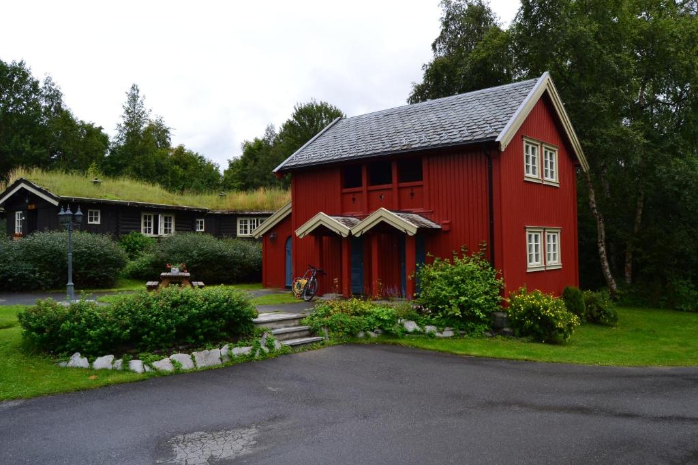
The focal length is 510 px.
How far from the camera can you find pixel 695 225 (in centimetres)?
1934

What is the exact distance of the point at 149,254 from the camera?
24.0 m

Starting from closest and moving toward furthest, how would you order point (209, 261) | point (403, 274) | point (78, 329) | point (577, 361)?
point (78, 329), point (577, 361), point (403, 274), point (209, 261)

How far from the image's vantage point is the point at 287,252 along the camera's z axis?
65.7 feet

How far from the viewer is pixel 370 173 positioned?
1672cm

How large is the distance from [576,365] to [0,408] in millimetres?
9218

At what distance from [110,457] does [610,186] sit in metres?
22.4

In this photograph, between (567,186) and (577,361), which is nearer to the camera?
(577,361)

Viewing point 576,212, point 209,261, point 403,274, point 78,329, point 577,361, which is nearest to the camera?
point 78,329

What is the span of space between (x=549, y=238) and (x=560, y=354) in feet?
21.9

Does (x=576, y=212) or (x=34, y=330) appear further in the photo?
(x=576, y=212)

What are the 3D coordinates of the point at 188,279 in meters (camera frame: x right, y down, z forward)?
(-4.97, 1.46, 15.83)

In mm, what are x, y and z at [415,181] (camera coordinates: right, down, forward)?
(2014, -1549, 15492)

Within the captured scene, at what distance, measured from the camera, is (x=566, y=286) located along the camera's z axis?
1677 centimetres

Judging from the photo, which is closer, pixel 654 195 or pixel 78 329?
pixel 78 329

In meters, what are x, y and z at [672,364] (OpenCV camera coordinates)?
(6.33, 2.59, 10.00)

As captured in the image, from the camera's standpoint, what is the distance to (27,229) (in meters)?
28.2

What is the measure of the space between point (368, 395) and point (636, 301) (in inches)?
680

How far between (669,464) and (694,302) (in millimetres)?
17607

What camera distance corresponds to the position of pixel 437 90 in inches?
1271

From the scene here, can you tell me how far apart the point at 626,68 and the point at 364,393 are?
16.9 metres

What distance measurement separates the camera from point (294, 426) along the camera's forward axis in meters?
5.98

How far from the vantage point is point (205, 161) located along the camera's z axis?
201ft
